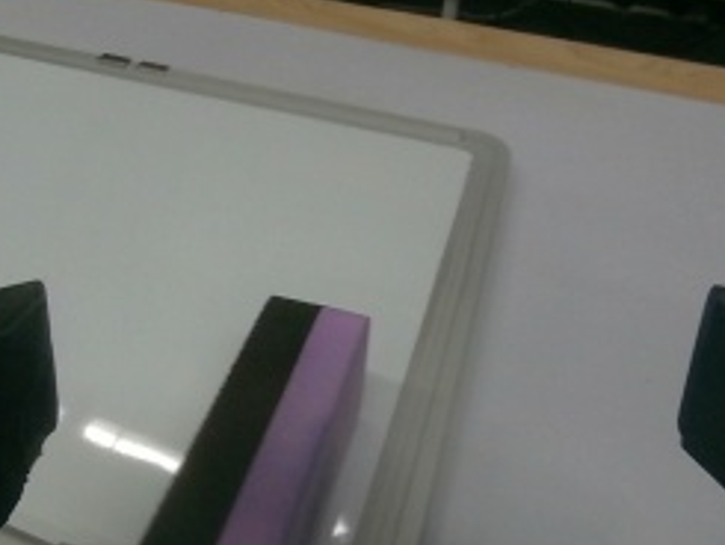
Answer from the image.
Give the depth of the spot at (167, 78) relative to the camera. 34.8 cm
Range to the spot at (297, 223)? 27.8 cm
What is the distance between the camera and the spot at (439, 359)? 23.0 cm
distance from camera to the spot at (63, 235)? 25.9 cm
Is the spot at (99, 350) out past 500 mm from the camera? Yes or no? no
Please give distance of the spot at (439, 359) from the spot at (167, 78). 22.7 cm
